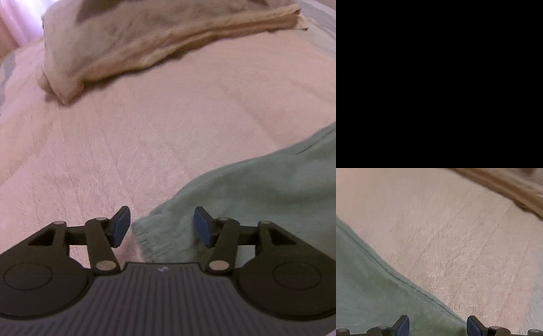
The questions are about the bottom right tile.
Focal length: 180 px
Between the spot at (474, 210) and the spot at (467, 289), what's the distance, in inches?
5.5

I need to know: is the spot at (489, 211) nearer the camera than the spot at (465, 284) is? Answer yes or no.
no

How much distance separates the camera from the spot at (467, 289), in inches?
7.4

